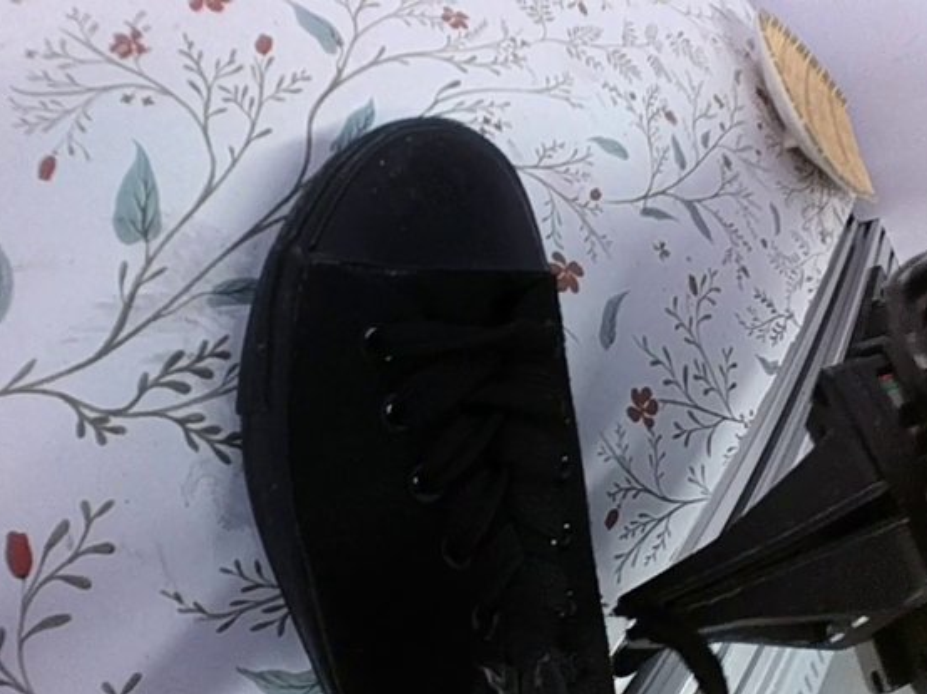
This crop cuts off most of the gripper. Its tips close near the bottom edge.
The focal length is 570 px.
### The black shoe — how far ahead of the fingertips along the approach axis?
42 millimetres

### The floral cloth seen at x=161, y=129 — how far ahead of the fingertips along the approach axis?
89 millimetres

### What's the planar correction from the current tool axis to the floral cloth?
104 millimetres to the left, 100 millimetres up

